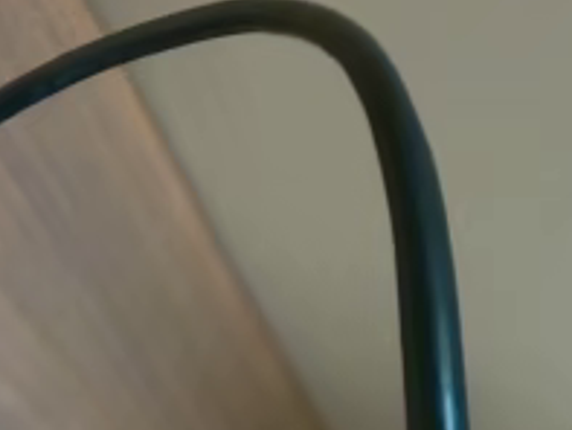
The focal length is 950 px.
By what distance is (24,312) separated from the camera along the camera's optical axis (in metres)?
0.523

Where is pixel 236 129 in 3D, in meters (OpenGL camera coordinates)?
(-0.026, 0.050, -0.561)

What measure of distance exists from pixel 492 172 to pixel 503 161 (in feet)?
0.047

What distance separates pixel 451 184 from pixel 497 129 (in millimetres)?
58

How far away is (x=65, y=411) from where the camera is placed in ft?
1.841

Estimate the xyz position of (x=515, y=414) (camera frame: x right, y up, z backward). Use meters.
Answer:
(0.167, -0.145, -0.669)

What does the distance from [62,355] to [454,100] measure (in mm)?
262

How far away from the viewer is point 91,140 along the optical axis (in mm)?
546

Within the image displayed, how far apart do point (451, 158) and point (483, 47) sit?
0.273ft

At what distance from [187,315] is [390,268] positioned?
0.141 m

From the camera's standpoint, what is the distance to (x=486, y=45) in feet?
1.386

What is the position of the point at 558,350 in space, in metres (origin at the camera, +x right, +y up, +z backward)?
(0.174, -0.086, -0.582)

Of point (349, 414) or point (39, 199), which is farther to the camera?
point (349, 414)

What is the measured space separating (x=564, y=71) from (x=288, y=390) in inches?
17.54

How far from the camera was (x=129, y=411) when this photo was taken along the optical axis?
610mm

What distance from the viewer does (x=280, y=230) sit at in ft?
2.051

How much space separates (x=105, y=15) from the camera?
53.4 cm

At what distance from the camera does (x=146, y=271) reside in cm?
60.3

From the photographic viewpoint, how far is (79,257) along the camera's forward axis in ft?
1.808
